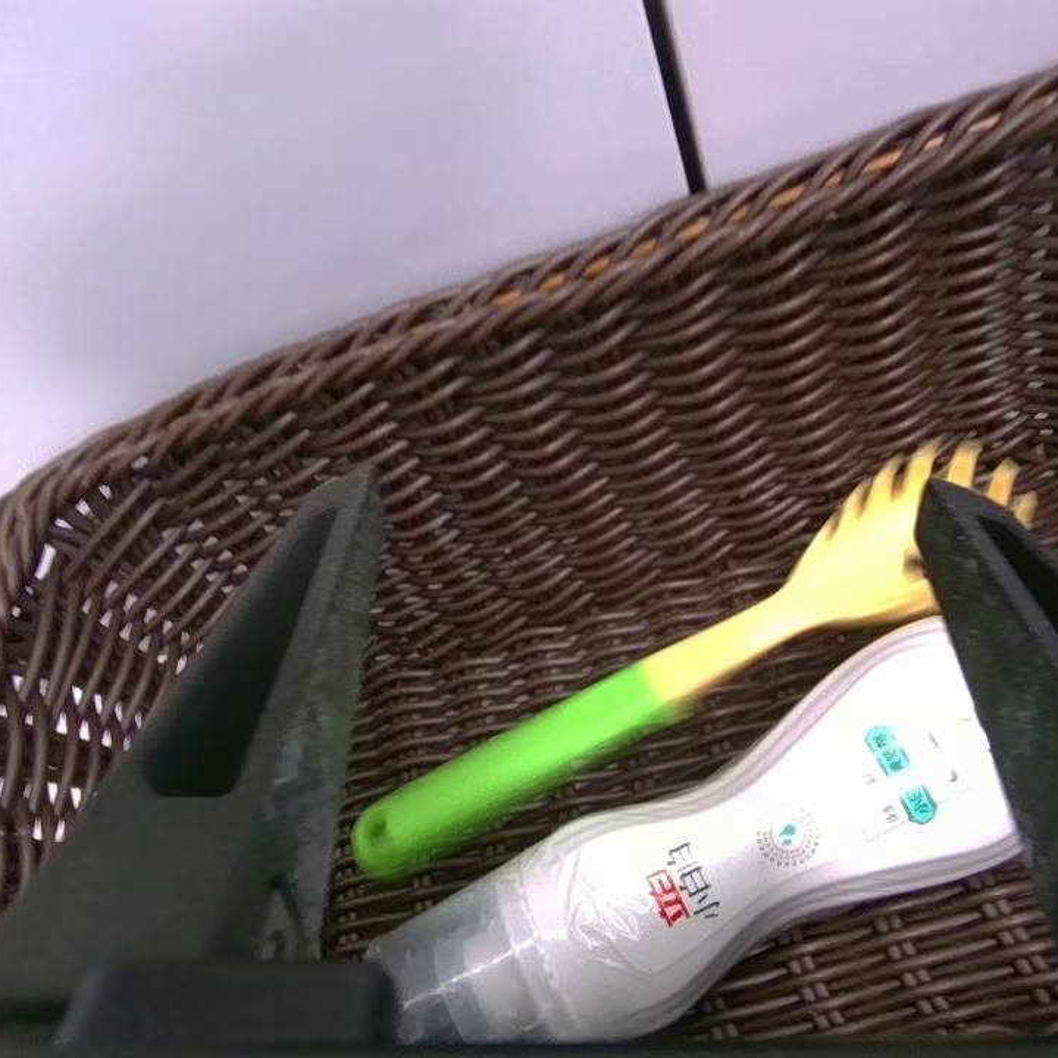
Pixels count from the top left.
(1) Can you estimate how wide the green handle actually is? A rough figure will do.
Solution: Maybe 2 centimeters.
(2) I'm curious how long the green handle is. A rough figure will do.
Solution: Somewhere around 9 centimeters.
